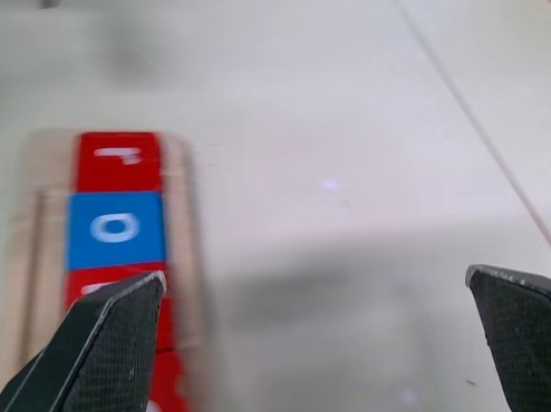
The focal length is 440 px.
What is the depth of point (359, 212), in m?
0.189
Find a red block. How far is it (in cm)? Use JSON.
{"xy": [115, 160], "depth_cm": 16.9}
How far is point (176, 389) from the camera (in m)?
0.132
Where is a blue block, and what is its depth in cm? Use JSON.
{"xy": [115, 228], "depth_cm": 15.2}
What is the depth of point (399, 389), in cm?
14.6
